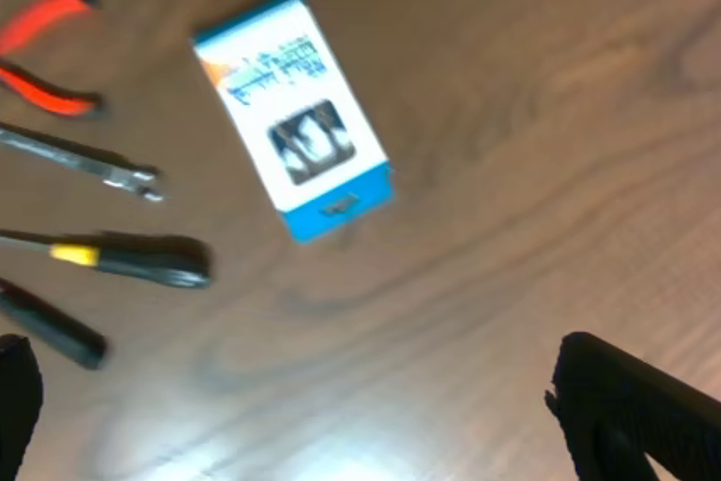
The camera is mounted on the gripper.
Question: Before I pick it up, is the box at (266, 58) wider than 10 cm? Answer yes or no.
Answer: no

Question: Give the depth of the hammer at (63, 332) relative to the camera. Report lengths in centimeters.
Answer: I'd estimate 34.7 cm.

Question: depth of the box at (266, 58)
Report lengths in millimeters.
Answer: Close to 349 mm.

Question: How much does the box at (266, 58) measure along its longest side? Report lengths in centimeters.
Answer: It comes to about 15.0 cm.

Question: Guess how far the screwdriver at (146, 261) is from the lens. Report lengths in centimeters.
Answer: I'd estimate 34.8 cm.

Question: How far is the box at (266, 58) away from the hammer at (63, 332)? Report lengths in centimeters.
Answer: Around 21.7 cm.

